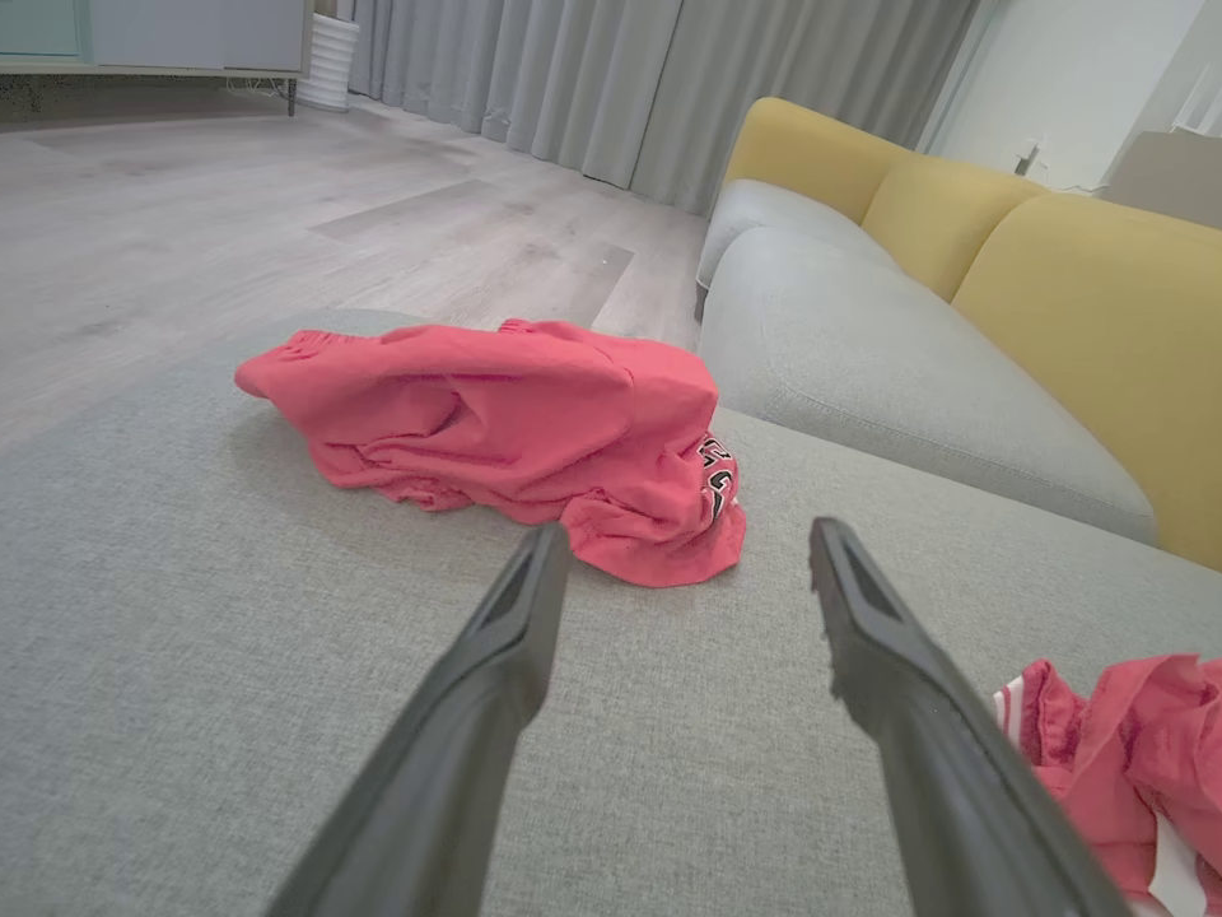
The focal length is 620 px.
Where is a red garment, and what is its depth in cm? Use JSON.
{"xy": [540, 418], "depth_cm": 26.2}
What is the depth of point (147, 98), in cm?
203.8
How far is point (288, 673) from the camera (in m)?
0.199
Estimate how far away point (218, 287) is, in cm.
113.9
